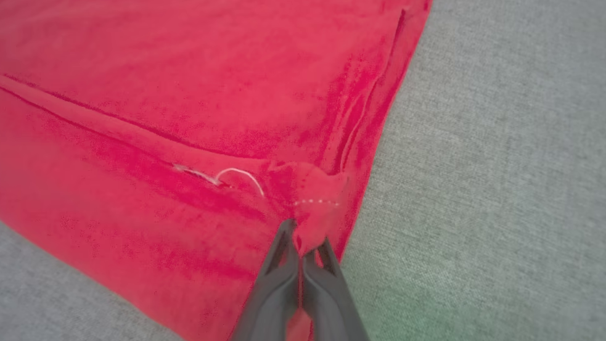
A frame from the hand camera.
Q: Given the spot at pixel x=216, y=76 and the spot at pixel x=131, y=340, return the one farther from the camera. Use a full sentence.
A: Given the spot at pixel x=216, y=76 and the spot at pixel x=131, y=340, the farther one from the lens is the spot at pixel x=216, y=76.
Q: How far is the spot at pixel x=453, y=34 away from the spot at pixel x=280, y=115? Use a full sentence.
A: Measured point to point, the spot at pixel x=453, y=34 and the spot at pixel x=280, y=115 are 10.8 cm apart.
Q: depth of the spot at pixel x=392, y=204
Use a full sentence.
A: The spot at pixel x=392, y=204 lies at roughly 13.2 cm from the camera.
Q: How far back from the lens is the spot at pixel x=360, y=172? Use a full sentence.
A: From the lens, the spot at pixel x=360, y=172 is about 13.2 cm away.
Q: camera to the spot at pixel x=453, y=34 distance pls
Use a full sentence.
A: The camera depth at the spot at pixel x=453, y=34 is 16.8 cm.
Q: Camera distance of the spot at pixel x=280, y=115? Use a full sentence.
A: The spot at pixel x=280, y=115 appears at a camera distance of 14.0 cm.
Q: Less than 7 cm between the lens and the spot at pixel x=595, y=145? True or false?
A: False.
Q: How far do you reckon the spot at pixel x=392, y=204 is from the spot at pixel x=595, y=145? Use a full sentence.
A: A string stretched from the spot at pixel x=392, y=204 to the spot at pixel x=595, y=145 would measure 10.7 cm.
